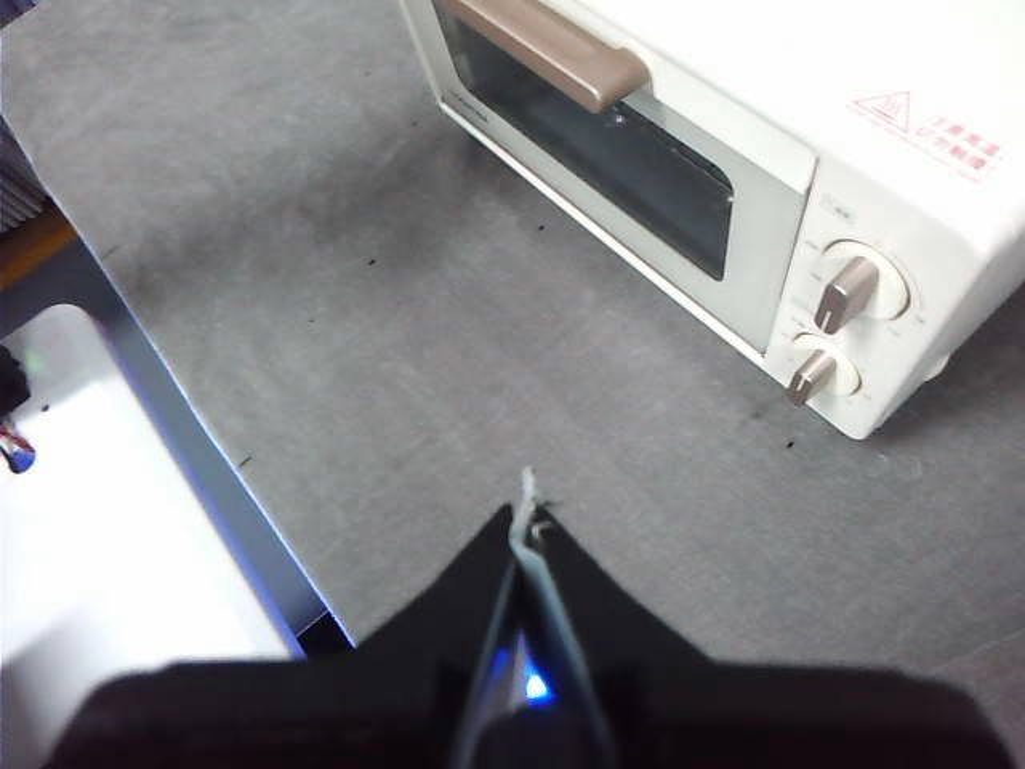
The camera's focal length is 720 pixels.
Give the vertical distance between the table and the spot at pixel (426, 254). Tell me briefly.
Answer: Relative to the table, the height of the spot at pixel (426, 254) is 0.0 centimeters.
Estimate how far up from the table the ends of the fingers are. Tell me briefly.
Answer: To bring its tips level with the table, the hand must descend 27.4 centimeters.
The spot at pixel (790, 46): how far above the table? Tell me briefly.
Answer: The spot at pixel (790, 46) is 20.5 centimeters above the table.
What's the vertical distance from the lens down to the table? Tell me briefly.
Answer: The lens's height over the table is 40.5 centimeters.
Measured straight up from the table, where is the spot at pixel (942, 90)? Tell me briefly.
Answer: Measured up from the table, the spot at pixel (942, 90) is at 20.5 centimeters.
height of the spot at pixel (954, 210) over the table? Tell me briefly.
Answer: Relative to the table, the height of the spot at pixel (954, 210) is 20.4 centimeters.
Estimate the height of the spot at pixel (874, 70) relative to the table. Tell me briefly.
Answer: Relative to the table, the height of the spot at pixel (874, 70) is 20.5 centimeters.
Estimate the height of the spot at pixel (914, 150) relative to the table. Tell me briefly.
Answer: Relative to the table, the height of the spot at pixel (914, 150) is 20.5 centimeters.
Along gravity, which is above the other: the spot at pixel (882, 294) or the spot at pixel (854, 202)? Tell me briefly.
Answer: The one that's higher is the spot at pixel (854, 202).
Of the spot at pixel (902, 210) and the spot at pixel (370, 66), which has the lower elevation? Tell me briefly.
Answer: The one that's lower is the spot at pixel (370, 66).
